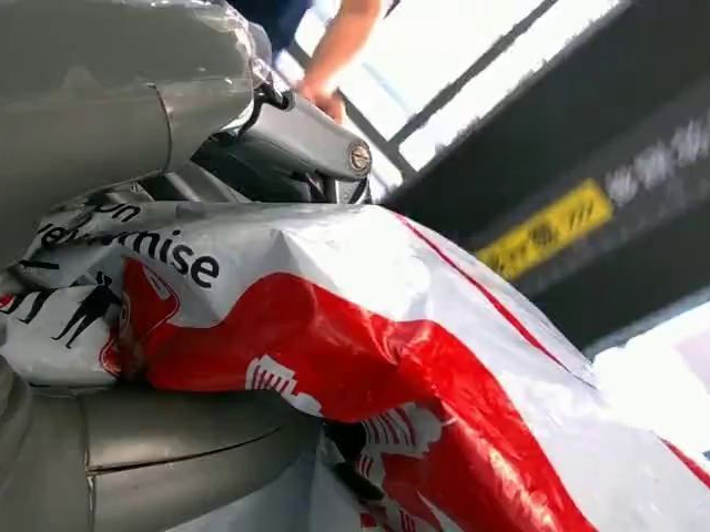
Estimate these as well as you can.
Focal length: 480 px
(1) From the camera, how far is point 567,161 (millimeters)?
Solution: 239
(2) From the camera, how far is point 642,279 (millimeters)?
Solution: 255
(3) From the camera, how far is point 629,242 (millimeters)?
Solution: 248
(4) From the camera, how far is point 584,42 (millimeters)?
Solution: 216
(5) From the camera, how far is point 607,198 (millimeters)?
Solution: 242
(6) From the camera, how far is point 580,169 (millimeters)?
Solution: 239
